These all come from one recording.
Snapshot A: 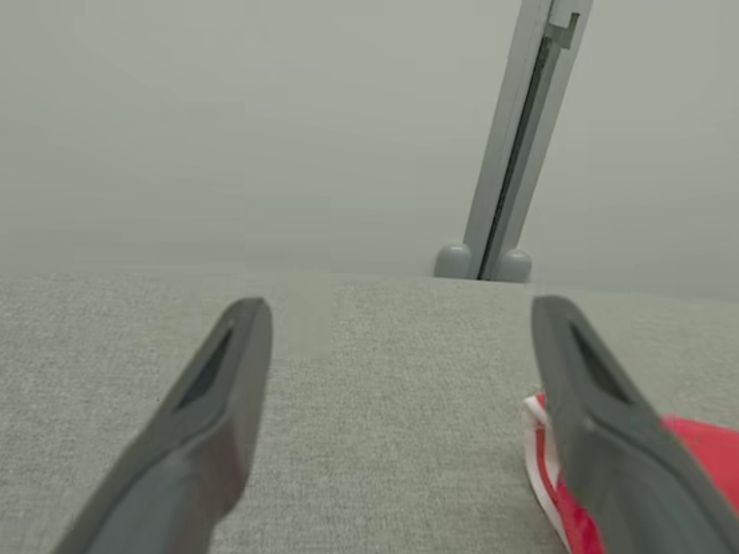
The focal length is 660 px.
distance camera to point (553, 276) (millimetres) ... 768
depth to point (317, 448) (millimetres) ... 251
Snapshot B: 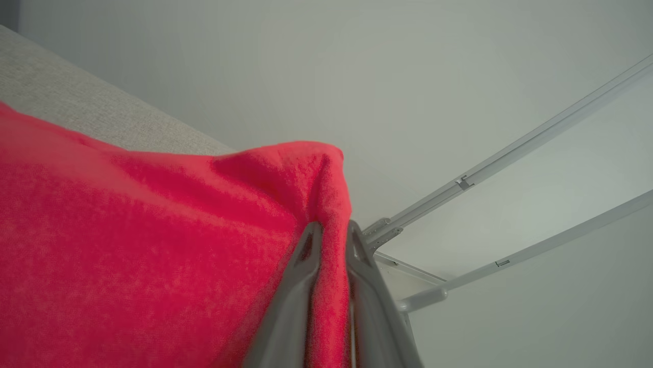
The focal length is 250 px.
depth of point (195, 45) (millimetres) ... 439
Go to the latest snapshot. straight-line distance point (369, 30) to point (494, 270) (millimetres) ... 724
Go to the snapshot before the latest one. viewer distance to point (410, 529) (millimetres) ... 222
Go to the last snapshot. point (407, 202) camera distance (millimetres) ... 806
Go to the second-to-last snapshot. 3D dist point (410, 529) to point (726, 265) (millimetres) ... 710
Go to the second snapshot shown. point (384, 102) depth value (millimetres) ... 551
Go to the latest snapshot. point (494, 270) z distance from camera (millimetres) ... 743
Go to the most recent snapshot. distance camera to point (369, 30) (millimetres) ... 447
